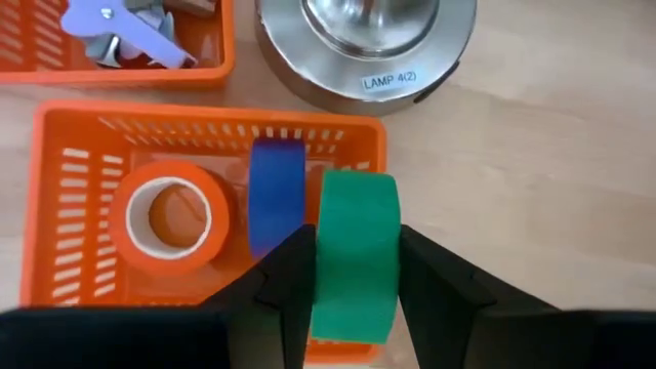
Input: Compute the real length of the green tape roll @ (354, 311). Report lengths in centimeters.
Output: 5.1 centimetres
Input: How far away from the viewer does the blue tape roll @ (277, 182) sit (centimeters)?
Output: 14.6 centimetres
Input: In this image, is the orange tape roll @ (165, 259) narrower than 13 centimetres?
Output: Yes
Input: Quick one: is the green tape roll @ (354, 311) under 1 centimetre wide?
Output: No
